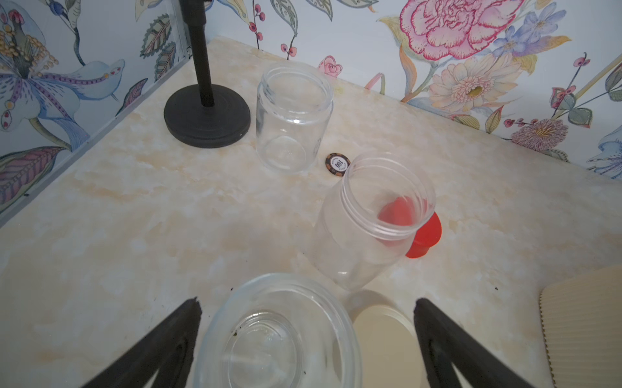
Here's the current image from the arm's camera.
What's the approach-axis offset to the tall jar near column 366, row 228 from the fingertips, in centimeters? Roughly is fine. Reply in plain English. -> The gripper's remaining advance to be level with the tall jar near column 366, row 228 is 5 centimeters.
left/right + up/down from the gripper's centerline to the tall jar near column 366, row 228
Measure in centimeters. Roughly is fine. Reply in plain English. -> The horizontal and vertical correction to target the tall jar near column 366, row 228 is 4 centimeters right and 1 centimeter up.
